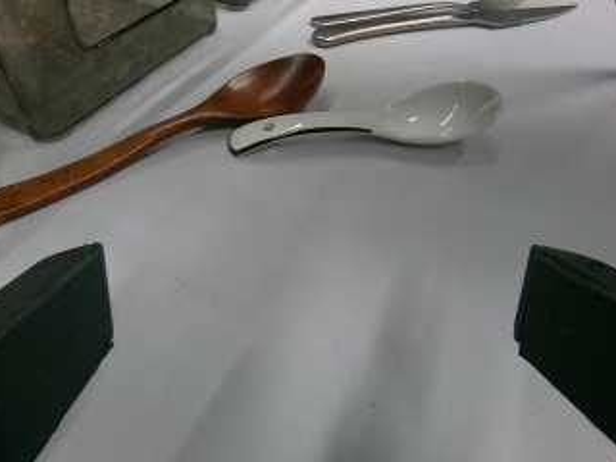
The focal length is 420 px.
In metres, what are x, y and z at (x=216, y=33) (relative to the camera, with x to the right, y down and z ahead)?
(-0.061, -0.132, 0.275)

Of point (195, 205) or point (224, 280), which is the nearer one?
point (224, 280)

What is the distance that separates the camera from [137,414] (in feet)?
0.398

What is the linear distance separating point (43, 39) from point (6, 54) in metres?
0.016

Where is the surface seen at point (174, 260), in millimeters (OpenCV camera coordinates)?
(-52, 11, 157)

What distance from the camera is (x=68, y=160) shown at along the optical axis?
0.610 feet

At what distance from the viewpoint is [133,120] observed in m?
0.208

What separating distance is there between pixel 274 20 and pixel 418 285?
0.741ft

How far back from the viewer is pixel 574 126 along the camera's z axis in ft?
0.795

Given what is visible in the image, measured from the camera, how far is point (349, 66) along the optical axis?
0.262 m

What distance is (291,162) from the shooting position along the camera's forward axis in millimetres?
200

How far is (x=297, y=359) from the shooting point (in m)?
0.138

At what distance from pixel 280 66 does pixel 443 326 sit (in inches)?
6.12

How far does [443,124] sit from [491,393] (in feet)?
0.418

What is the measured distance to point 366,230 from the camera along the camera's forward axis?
178 mm

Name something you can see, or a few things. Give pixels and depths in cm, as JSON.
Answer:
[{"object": "wooden spoon", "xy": [147, 139], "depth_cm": 18.7}]

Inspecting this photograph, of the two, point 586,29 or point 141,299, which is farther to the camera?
point 586,29

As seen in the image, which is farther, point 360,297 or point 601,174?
point 601,174
